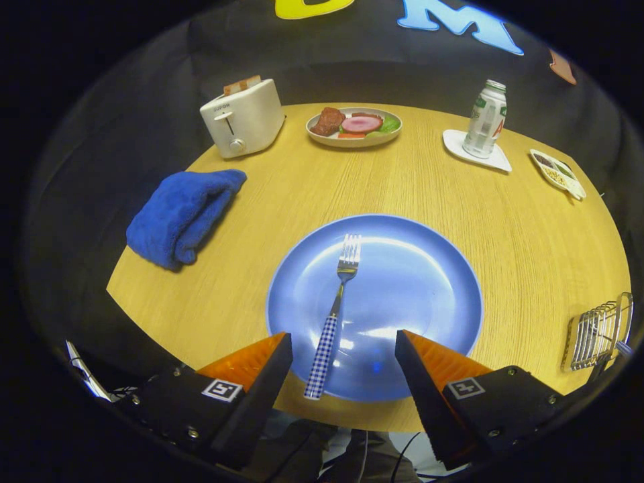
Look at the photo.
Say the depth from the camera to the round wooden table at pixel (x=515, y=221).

around 22.6 centimeters

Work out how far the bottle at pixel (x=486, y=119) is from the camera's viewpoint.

around 23.9 centimeters

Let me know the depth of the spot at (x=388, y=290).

around 20.4 centimeters

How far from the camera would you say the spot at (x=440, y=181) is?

around 29.3 centimeters

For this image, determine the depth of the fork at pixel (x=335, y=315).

around 18.4 centimeters

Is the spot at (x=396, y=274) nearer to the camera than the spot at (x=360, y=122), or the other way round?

the spot at (x=396, y=274)

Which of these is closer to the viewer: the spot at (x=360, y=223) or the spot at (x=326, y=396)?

the spot at (x=326, y=396)

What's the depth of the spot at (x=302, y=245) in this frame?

around 22.4 centimeters

